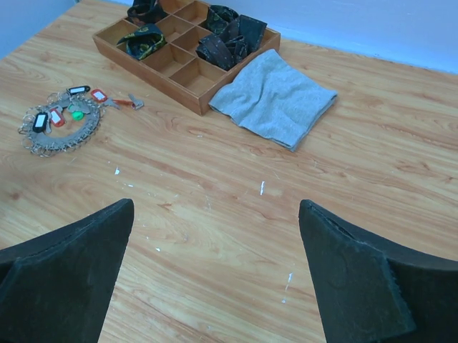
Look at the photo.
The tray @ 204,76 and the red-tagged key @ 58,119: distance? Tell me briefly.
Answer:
Close to 31.1 cm.
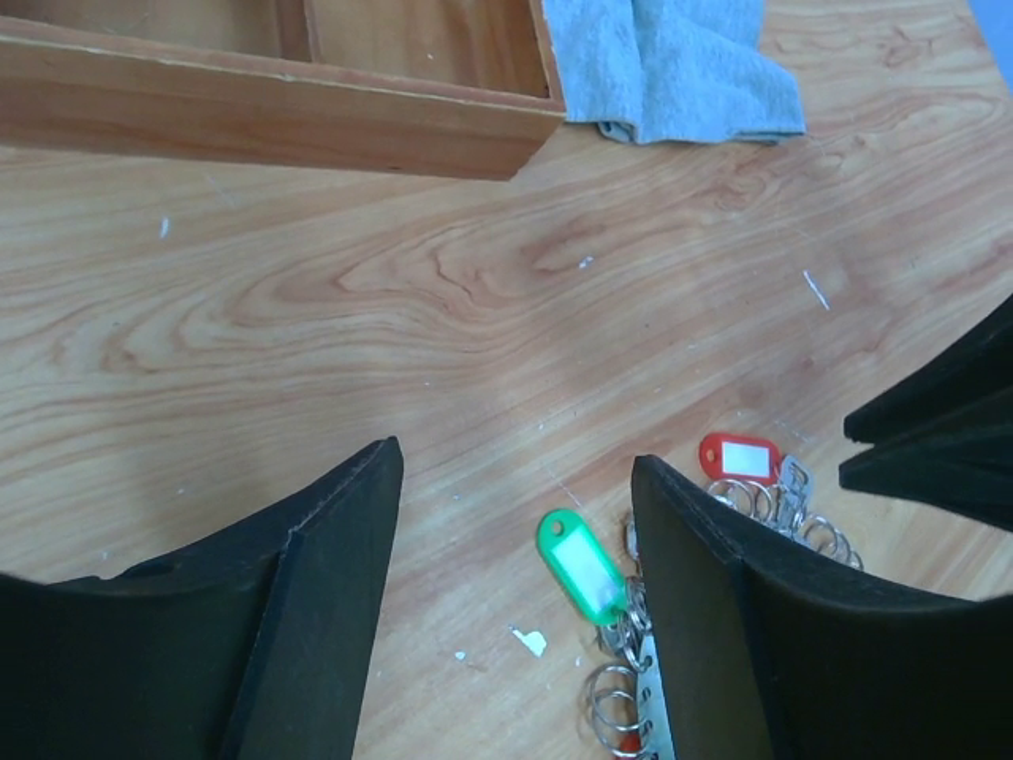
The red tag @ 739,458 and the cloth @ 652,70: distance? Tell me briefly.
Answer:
Close to 19.2 cm.
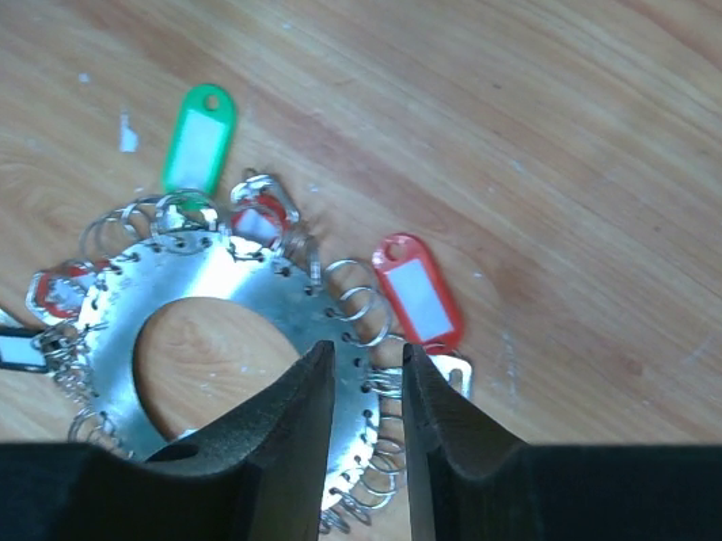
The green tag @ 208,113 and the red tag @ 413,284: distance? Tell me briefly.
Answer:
Close to 10.1 cm.
